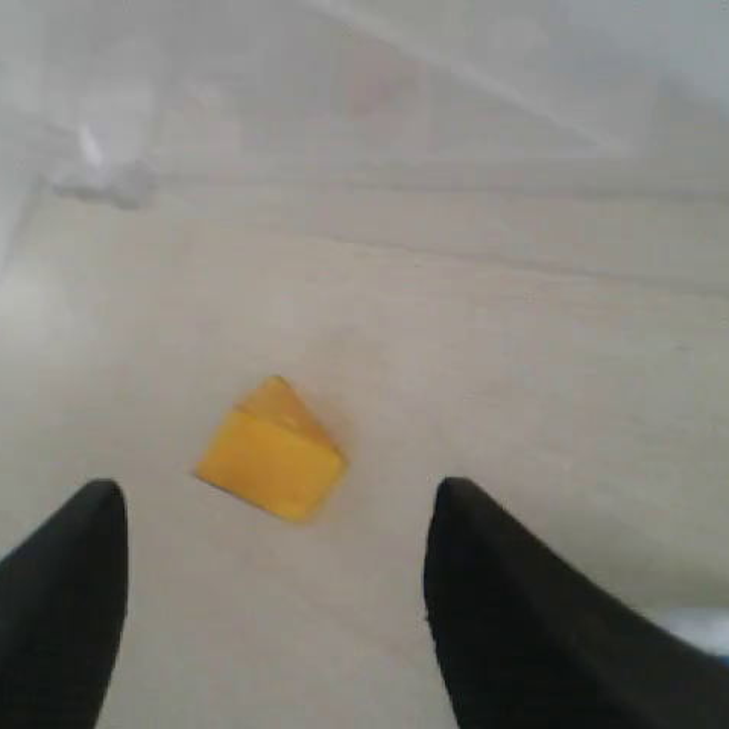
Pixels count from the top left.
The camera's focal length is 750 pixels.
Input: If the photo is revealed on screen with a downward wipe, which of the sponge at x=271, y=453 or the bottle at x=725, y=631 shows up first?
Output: the sponge
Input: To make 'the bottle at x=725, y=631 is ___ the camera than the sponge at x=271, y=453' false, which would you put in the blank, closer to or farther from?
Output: farther from
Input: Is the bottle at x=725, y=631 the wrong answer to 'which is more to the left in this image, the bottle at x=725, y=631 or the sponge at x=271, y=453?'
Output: yes
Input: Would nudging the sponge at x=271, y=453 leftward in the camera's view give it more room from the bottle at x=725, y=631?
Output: yes
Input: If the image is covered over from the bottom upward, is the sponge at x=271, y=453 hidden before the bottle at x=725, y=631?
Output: no
